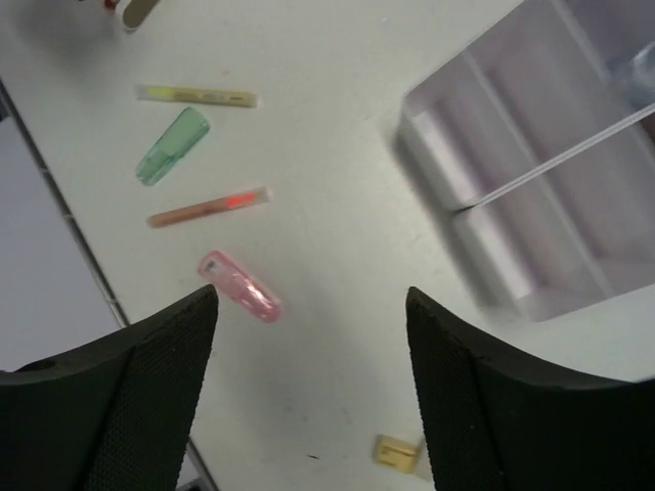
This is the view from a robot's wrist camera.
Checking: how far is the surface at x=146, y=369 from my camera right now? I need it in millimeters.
about 91 millimeters

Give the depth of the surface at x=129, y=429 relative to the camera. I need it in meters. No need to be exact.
about 0.08 meters

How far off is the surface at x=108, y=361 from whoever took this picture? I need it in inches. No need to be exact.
about 3 inches

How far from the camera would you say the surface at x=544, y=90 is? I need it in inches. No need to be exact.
about 12 inches

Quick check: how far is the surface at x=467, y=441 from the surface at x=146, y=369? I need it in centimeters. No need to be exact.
about 7 centimeters

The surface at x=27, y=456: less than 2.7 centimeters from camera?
no

